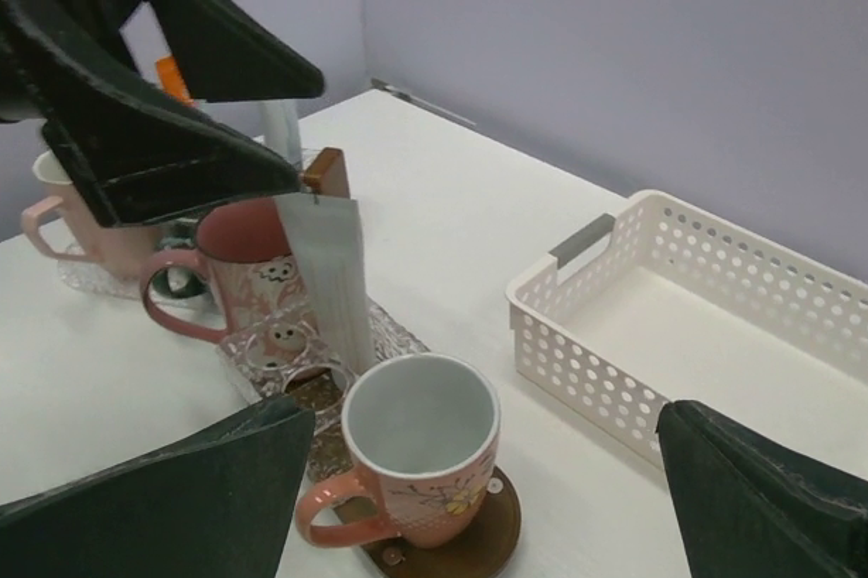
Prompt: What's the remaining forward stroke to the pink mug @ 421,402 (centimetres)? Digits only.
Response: 11.5

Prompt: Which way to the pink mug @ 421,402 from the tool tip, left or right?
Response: left

